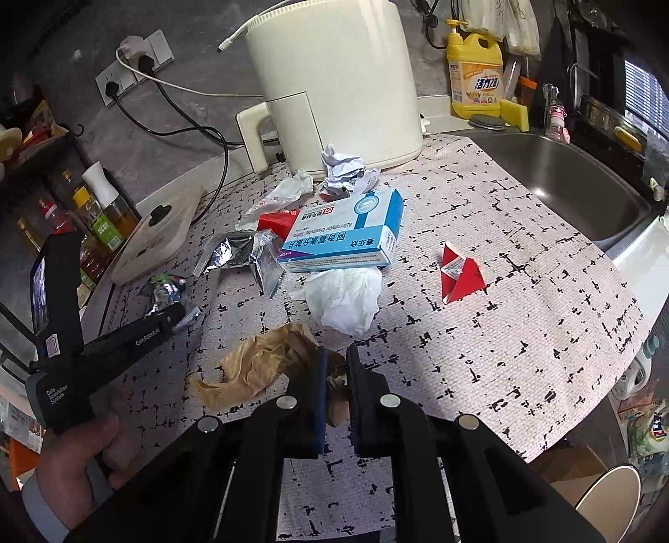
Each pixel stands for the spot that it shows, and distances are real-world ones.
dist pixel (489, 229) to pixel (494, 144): 32.8cm
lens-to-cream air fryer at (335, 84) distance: 22.3cm
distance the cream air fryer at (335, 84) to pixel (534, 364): 32.7cm
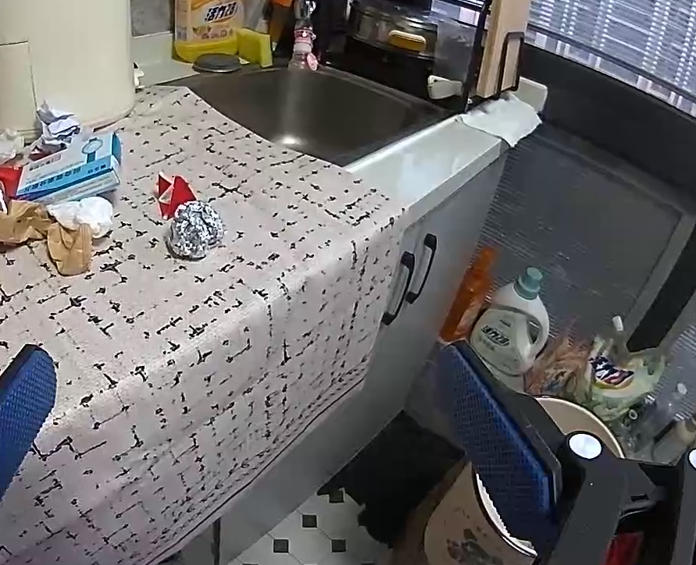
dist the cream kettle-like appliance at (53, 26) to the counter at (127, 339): 36.9cm
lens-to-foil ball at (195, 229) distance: 37.0cm
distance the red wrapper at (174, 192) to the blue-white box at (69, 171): 10.2cm
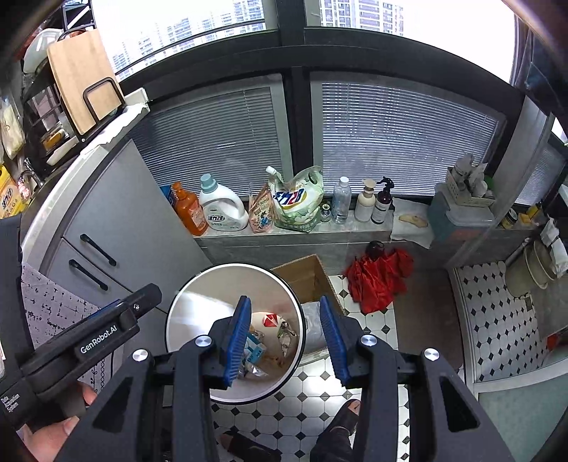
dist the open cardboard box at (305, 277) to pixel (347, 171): 40.8cm
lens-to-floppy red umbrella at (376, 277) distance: 86.2cm
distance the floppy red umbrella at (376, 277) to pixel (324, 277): 34.4cm
